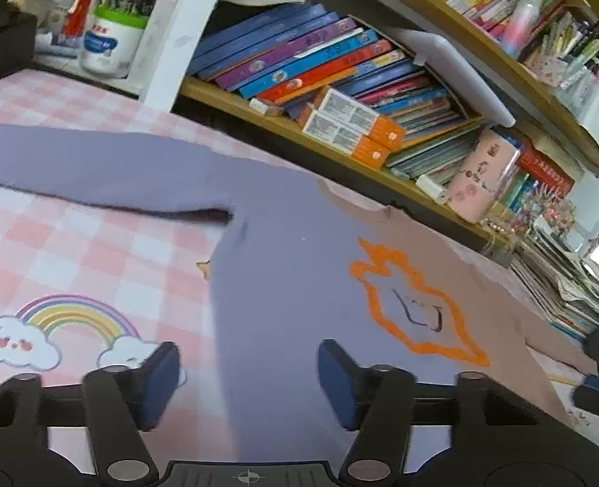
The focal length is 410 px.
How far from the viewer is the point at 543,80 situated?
0.62 metres

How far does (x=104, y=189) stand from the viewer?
0.28 meters

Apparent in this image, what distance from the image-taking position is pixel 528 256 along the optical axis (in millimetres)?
735

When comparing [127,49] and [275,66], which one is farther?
[275,66]

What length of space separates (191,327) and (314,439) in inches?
3.67

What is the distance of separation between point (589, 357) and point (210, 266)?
0.71 metres

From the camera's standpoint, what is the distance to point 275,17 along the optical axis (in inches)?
22.10

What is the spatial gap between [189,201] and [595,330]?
779 mm

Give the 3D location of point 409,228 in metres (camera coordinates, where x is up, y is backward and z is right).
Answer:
(0.021, -0.558, 0.153)

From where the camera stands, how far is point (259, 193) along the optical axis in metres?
0.39

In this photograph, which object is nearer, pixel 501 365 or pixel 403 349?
pixel 403 349

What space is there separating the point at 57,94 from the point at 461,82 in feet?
1.93

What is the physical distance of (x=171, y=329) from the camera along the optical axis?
0.21 m

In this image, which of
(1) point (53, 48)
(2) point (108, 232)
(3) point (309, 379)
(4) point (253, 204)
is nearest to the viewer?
(3) point (309, 379)

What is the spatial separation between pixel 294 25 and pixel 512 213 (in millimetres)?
603

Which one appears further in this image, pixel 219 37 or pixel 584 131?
pixel 584 131

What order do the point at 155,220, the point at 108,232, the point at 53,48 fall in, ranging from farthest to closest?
the point at 53,48
the point at 155,220
the point at 108,232

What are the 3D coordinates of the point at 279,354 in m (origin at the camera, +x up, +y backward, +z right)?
(-0.065, -0.233, -0.011)

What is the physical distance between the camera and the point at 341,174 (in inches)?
26.08

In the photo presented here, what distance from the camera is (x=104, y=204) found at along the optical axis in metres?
0.27

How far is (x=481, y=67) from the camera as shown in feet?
2.24

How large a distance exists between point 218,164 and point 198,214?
0.08m

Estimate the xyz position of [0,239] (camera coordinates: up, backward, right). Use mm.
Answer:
(3, -194, -173)
